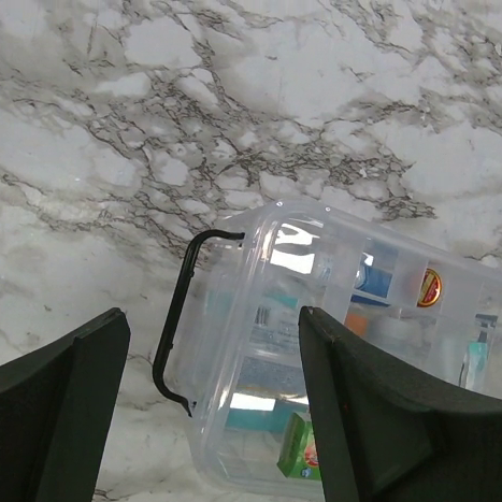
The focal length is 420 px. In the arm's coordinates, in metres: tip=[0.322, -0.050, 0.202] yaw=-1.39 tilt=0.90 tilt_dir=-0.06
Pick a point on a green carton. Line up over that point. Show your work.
Green carton: pixel (297, 462)
Going straight down, the gripper lands at: (153, 284)
Error right in the picture: about 0.065 m
Error up in the picture: about -0.093 m
Picture right, in the arm's axes = (cos(yaw), sin(yaw)) = (cos(-1.39), sin(-1.39)) = (0.180, -0.984)
Picture up, in the arm's axes = (-sin(yaw), cos(yaw)) = (0.984, 0.180)
Move = error right * picture right + error up * picture up = 0.065 * (0.180, -0.984) + (-0.093) * (0.984, 0.180) = (-0.080, -0.081) m
New position = tip + move = (0.322, -0.050) + (-0.080, -0.081) = (0.242, -0.131) m
Length of the move = sqrt((-0.080)^2 + (-0.081)^2) = 0.114 m
Lined up to begin with (within 0.02 m)? 0.114 >= 0.02, so no
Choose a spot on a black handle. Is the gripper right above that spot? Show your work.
Black handle: pixel (180, 292)
Going straight down, the gripper lands at: (153, 284)
Error right in the picture: about 0.020 m
Error up in the picture: about -0.007 m
Picture right, in the arm's axes = (cos(yaw), sin(yaw)) = (cos(-1.39), sin(-1.39)) = (0.180, -0.984)
Picture up, in the arm's axes = (-sin(yaw), cos(yaw)) = (0.984, 0.180)
Move = error right * picture right + error up * picture up = 0.020 * (0.180, -0.984) + (-0.007) * (0.984, 0.180) = (-0.003, -0.021) m
New position = tip + move = (0.322, -0.050) + (-0.003, -0.021) = (0.319, -0.071) m
Length of the move = sqrt((-0.003)^2 + (-0.021)^2) = 0.021 m
Lined up (within 0.02 m)? 0.021 >= 0.02, so no
